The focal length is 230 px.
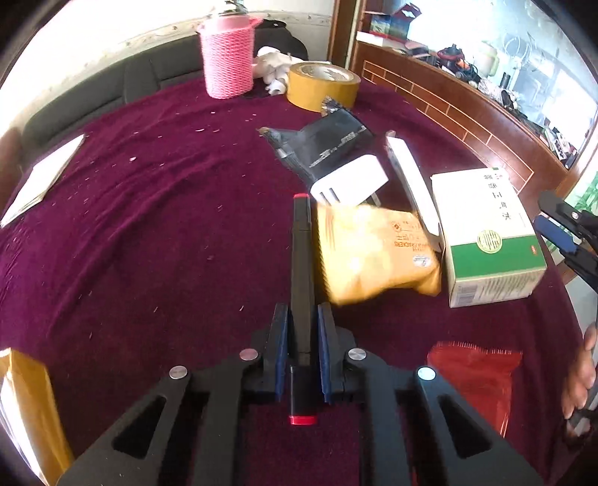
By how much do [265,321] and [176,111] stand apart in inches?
13.08

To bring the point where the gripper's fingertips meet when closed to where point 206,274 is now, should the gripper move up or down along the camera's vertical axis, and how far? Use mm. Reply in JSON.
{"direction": "up", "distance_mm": 22}

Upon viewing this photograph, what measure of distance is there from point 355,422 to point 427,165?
26.1 centimetres

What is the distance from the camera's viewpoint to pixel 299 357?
98 millimetres

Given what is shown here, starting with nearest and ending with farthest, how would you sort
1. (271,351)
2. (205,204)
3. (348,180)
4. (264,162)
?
1. (271,351)
2. (348,180)
3. (205,204)
4. (264,162)

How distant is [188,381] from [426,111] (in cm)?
103.7

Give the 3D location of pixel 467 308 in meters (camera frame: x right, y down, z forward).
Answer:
(0.124, 0.041, 0.134)

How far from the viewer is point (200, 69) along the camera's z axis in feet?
2.68

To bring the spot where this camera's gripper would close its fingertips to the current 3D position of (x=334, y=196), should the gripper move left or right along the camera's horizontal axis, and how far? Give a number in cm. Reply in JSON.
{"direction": "right", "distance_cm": 2.2}

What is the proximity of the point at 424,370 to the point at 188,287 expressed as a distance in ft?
0.43

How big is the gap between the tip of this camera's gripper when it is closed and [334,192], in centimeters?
7.8

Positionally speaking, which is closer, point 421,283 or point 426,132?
point 421,283

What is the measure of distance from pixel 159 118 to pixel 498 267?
1.356 ft

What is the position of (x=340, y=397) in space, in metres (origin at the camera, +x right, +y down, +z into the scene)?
(0.013, 0.047, 0.063)

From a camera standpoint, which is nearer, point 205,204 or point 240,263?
point 240,263

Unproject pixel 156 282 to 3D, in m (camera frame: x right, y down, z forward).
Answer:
(-0.093, 0.019, 0.127)

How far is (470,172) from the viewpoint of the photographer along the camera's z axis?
140mm

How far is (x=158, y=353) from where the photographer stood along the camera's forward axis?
0.10m

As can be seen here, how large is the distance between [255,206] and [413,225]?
112 millimetres

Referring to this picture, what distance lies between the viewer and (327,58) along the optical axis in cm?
106.3

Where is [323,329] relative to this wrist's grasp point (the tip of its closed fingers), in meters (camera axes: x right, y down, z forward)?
(0.010, -0.003, -0.037)

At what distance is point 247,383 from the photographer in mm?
66

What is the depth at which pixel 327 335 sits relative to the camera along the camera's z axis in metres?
0.09

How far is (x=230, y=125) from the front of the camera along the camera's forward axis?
9.23 inches

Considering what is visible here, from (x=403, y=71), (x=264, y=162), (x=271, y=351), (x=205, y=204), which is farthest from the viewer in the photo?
(x=403, y=71)

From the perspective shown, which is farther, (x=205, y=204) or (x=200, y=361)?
(x=205, y=204)

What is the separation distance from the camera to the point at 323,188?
0.15 m
